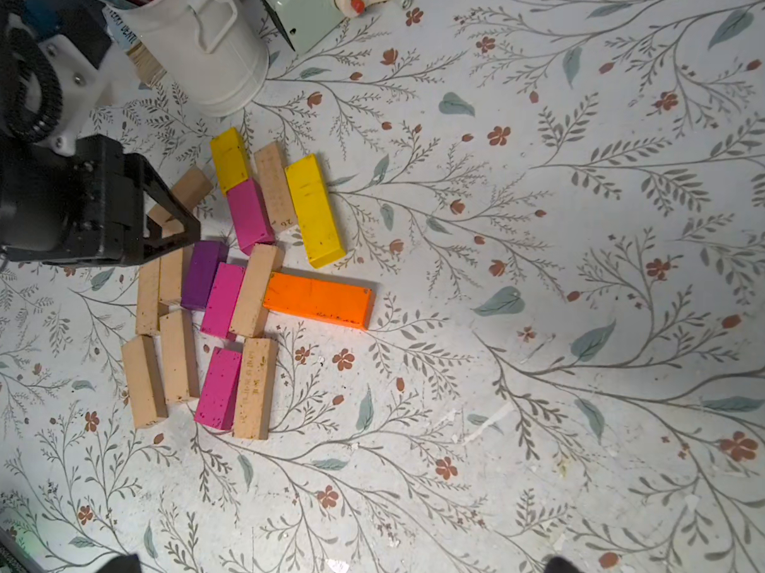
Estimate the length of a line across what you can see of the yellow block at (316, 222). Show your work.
Physical size: about 9.4 cm
Edges: (298, 161), (329, 263)
Apparent size = sqrt((329 - 298)^2 + (263 - 161)^2) = 107 px
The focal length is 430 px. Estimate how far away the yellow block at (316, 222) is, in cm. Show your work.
Distance = focal length * physical size / apparent size = 430 * 9.4 / 107 = 37.8 cm
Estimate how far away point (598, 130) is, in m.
0.303
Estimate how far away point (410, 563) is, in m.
0.286
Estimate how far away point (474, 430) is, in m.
0.290
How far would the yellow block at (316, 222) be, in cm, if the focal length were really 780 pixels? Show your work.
Distance = focal length * physical size / apparent size = 780 * 9.4 / 107 = 68.5 cm
